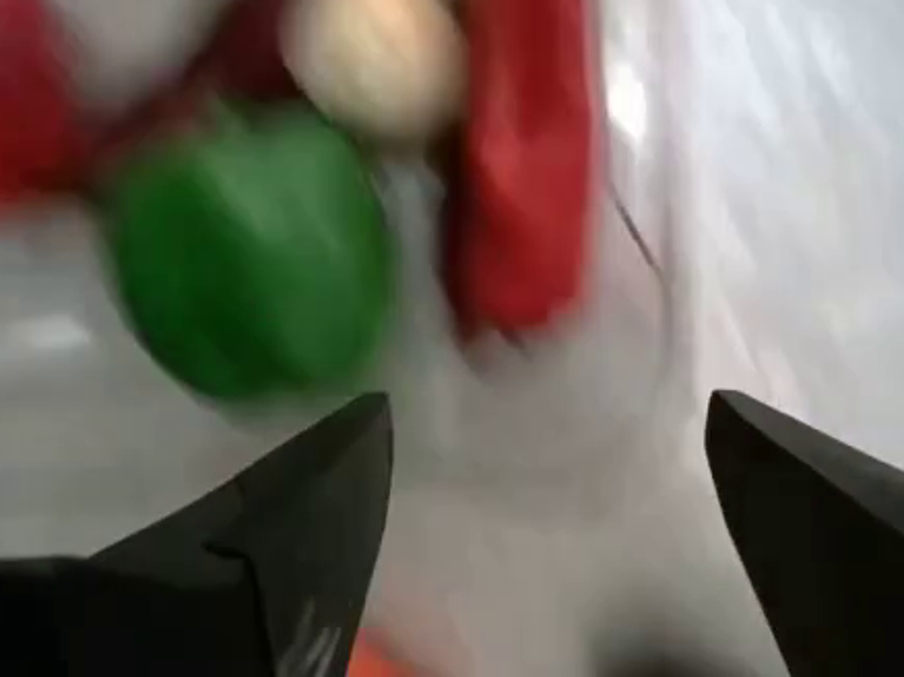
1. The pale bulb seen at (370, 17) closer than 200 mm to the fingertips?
Yes.
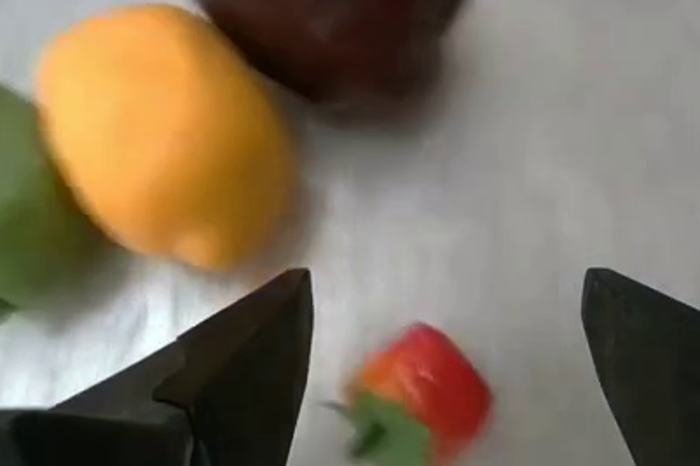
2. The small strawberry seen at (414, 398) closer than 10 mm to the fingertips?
No.
